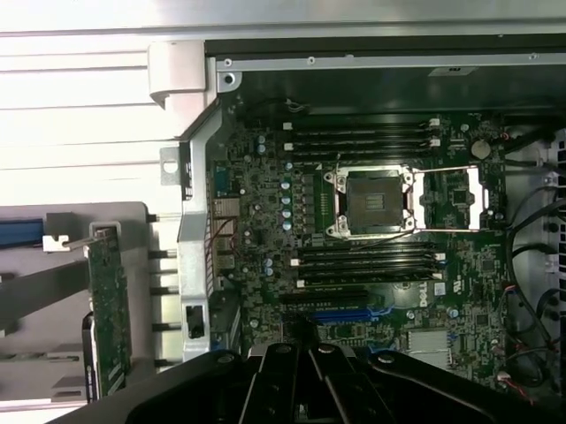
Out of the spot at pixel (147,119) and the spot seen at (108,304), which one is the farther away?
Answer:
The spot at pixel (147,119) is further.
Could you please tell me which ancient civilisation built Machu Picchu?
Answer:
The Inca
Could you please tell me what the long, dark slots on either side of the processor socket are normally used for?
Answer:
They are normally used to hold the computer's memory modules.
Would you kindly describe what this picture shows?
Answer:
A black gripper is seen from above an open computer case with a green motherboard, memory slots, cables and a processor socket.
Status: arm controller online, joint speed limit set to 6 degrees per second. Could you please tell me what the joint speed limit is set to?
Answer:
6 degrees per second
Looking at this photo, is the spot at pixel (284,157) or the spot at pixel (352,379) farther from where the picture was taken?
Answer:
The farther one is the spot at pixel (284,157).
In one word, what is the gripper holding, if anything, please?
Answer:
Nothing
